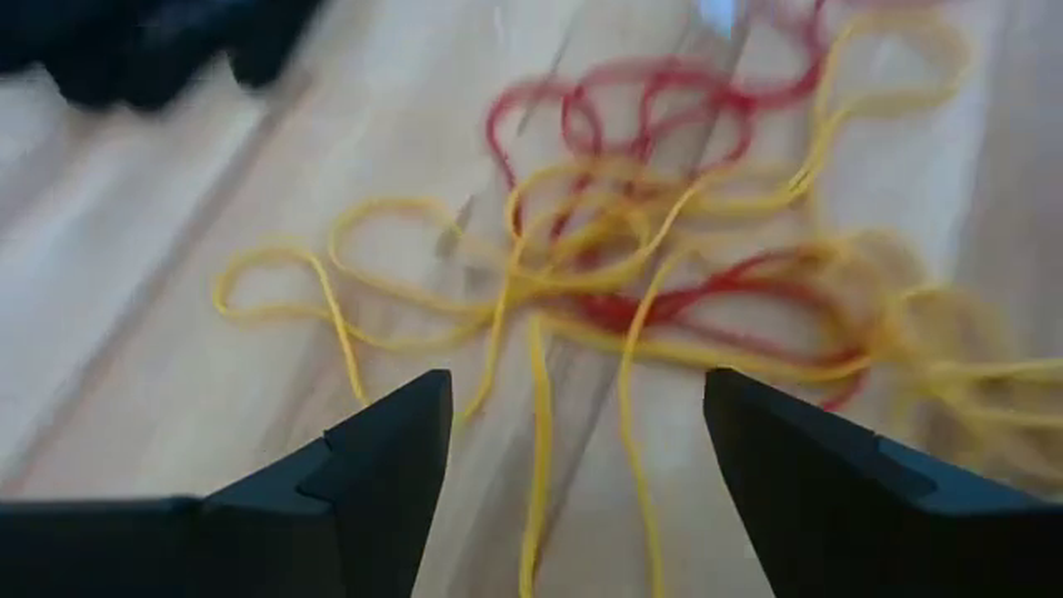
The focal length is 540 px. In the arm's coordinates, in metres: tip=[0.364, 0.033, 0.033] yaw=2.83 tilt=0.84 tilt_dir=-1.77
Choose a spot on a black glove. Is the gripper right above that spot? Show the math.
Black glove: pixel (123, 50)
Going straight down, the gripper lands at: (591, 430)
Gap right in the picture ≈ -0.159 m
Gap up in the picture ≈ 0.136 m
Picture right, in the arm's axes = (cos(yaw), sin(yaw)) = (cos(2.83), sin(2.83)) = (-0.952, 0.307)
Picture up, in the arm's axes = (-sin(yaw), cos(yaw)) = (-0.307, -0.952)
Move = gap right * picture right + gap up * picture up = -0.159 * (-0.952, 0.307) + 0.136 * (-0.307, -0.952) = (0.110, -0.178) m
Target = tip + move = (0.364, 0.033) + (0.110, -0.178) = (0.474, -0.145) m
Distance to move = sqrt(0.110^2 + (-0.178)^2) = 0.209 m
Lined up (within 0.02 m)? 0.209 >= 0.02, so no
